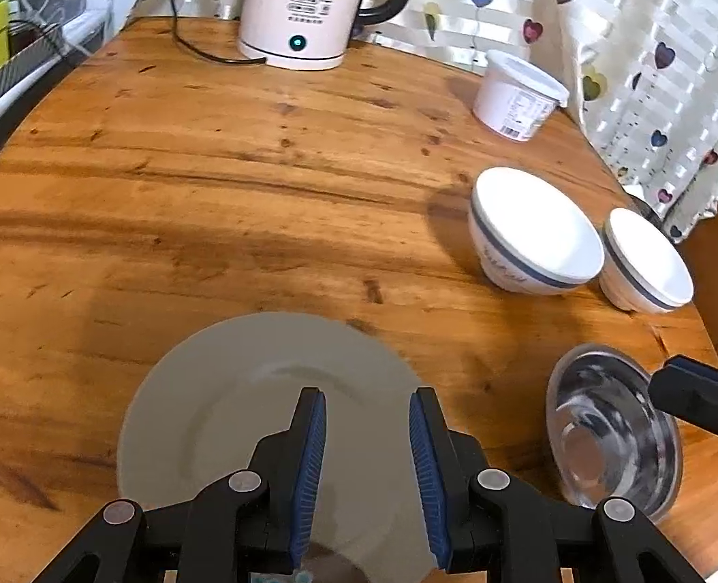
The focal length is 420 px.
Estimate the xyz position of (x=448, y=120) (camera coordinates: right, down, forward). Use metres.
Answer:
(0.109, -0.209, 0.473)

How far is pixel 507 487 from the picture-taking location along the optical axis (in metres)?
0.074

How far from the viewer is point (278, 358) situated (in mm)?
198

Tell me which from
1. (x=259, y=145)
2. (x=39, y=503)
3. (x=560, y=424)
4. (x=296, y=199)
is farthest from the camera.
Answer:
(x=259, y=145)

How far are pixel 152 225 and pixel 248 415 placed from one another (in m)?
0.155

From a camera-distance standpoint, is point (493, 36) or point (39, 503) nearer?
point (39, 503)

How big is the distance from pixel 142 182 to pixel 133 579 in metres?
0.291

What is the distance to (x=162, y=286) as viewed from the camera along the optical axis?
23.5 centimetres

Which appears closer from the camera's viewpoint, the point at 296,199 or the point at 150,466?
the point at 150,466

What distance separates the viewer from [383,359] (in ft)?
0.679

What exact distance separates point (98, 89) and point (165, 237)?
245 millimetres

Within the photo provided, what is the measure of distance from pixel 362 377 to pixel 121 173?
0.244m

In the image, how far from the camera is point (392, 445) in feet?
0.615

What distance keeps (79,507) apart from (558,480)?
0.247 meters

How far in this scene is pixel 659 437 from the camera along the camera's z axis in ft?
0.748

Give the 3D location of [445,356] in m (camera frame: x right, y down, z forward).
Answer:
(0.055, 0.041, 0.261)

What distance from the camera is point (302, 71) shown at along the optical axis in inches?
18.07

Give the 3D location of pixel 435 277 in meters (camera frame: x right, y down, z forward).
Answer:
(0.055, -0.010, 0.300)

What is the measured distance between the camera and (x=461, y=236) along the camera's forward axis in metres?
0.338

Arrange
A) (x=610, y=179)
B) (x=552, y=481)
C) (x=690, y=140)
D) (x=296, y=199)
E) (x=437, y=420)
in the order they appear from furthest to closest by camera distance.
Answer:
(x=690, y=140) → (x=610, y=179) → (x=296, y=199) → (x=552, y=481) → (x=437, y=420)

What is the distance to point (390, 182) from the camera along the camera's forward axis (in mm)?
356

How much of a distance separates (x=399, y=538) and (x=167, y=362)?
0.427ft

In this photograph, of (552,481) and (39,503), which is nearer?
(39,503)
